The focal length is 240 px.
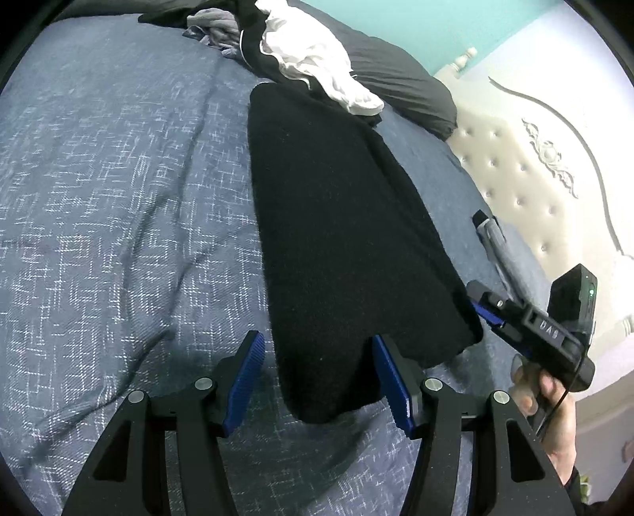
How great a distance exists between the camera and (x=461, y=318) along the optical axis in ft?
0.691

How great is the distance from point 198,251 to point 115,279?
53 millimetres

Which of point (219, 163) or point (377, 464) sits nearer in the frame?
point (377, 464)

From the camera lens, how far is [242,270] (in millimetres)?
141

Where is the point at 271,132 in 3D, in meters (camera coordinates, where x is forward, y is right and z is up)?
(0.179, -0.039, 0.115)

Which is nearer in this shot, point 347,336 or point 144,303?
point 144,303

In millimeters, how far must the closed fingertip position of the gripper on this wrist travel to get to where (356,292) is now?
39

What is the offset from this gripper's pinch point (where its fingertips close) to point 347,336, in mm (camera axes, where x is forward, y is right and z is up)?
(1, 17, -3)

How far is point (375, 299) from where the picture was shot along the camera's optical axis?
6.25 inches

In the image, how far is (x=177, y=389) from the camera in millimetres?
87

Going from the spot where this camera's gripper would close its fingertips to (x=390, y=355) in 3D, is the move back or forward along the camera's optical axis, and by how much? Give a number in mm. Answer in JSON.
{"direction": "back", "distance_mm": 33}

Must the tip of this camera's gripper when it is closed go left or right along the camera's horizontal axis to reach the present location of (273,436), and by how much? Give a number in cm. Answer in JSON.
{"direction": "left", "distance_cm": 2.2}

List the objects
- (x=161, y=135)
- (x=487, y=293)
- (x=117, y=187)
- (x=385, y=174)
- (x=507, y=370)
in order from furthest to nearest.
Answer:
(x=507, y=370) → (x=385, y=174) → (x=487, y=293) → (x=161, y=135) → (x=117, y=187)

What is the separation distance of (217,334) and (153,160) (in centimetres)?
12.8

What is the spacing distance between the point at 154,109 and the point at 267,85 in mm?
125

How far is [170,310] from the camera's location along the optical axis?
10.4cm

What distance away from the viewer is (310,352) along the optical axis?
120 mm

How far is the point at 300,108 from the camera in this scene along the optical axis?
0.692ft

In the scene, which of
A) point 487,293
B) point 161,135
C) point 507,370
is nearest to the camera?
point 161,135

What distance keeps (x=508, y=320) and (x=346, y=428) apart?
175 millimetres

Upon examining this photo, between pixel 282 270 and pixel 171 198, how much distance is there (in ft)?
0.281

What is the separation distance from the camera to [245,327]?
0.126 meters

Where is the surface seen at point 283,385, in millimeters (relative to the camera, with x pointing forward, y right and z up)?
(115, -18, -60)

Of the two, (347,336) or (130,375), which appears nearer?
(130,375)

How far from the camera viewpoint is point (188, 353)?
0.100 meters

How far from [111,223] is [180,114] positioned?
0.140 metres

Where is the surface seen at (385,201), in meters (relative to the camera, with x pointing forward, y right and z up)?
(0.217, 0.064, 0.064)
